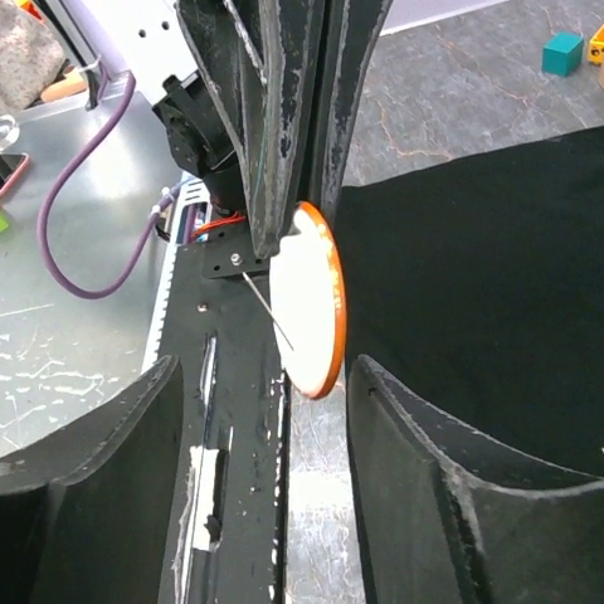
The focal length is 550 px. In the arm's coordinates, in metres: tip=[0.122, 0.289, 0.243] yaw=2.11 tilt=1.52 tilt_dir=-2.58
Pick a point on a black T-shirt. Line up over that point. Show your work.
Black T-shirt: pixel (558, 261)
Where the gripper would land: (382, 545)
Gap right in the image ≈ 0.150 m
Gap up in the image ≈ 0.182 m
Image right, in the arm's axes = (cos(yaw), sin(yaw)) = (cos(2.11), sin(2.11)) = (-0.513, 0.858)
Image up, in the arm's axes = (-sin(yaw), cos(yaw)) = (-0.858, -0.513)
Move = gap right × image right + gap up × image up = 0.150 × (-0.513, 0.858) + 0.182 × (-0.858, -0.513) = (-0.233, 0.035) m
New position = tip + move = (0.122, 0.289) + (-0.233, 0.035) = (-0.111, 0.324) m
Distance to move = √((-0.233)² + 0.035²) = 0.236 m
Lined up before moving (within 0.02 m)? 0.236 ≥ 0.02, so no
